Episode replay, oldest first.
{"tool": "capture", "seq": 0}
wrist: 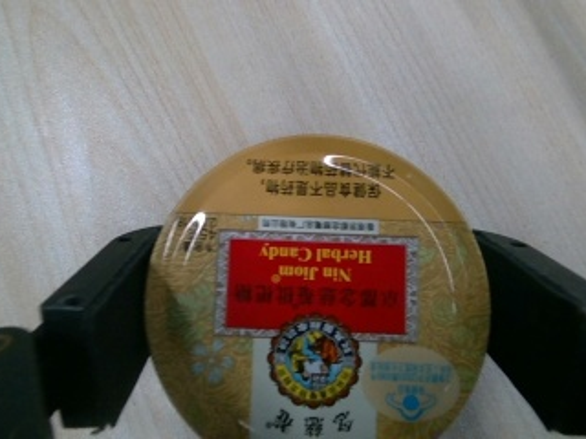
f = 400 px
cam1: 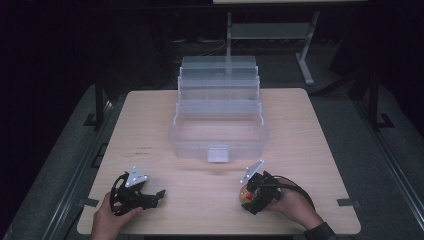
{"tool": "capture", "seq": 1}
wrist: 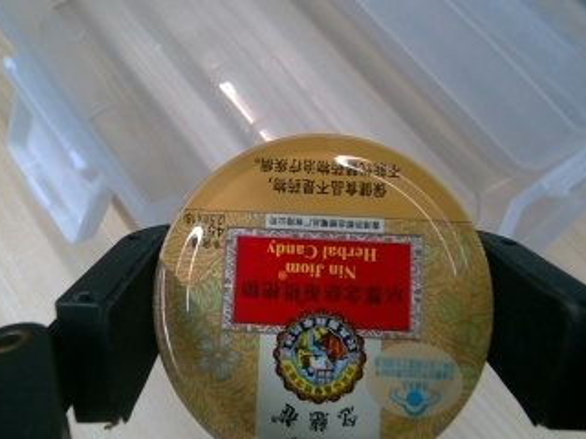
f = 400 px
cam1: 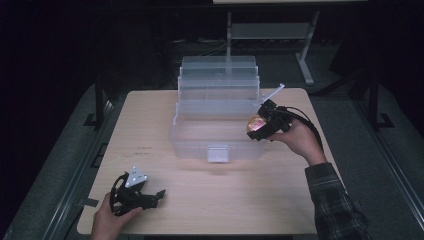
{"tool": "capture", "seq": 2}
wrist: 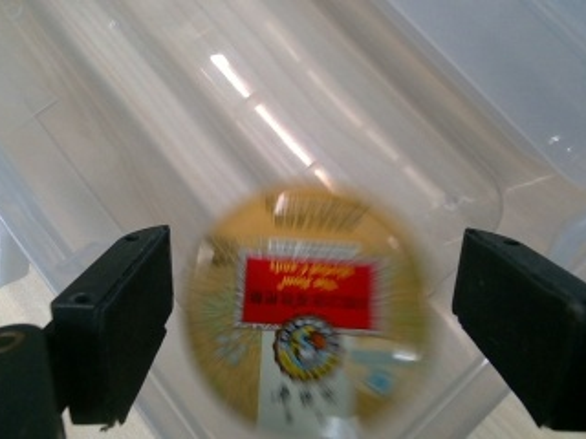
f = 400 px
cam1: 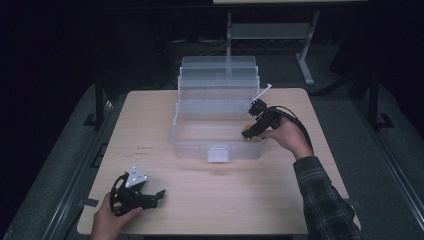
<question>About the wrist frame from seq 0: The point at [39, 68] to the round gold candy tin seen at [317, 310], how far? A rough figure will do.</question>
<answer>10 centimetres</answer>
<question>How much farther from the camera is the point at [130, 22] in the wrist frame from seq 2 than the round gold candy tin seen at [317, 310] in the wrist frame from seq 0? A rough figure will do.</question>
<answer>15 centimetres</answer>
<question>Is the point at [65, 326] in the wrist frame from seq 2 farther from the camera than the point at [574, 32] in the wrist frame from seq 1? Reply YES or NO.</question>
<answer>NO</answer>
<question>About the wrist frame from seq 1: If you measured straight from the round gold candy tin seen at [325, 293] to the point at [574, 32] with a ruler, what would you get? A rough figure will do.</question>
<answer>36 centimetres</answer>
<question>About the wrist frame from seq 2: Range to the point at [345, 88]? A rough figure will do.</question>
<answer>23 centimetres</answer>
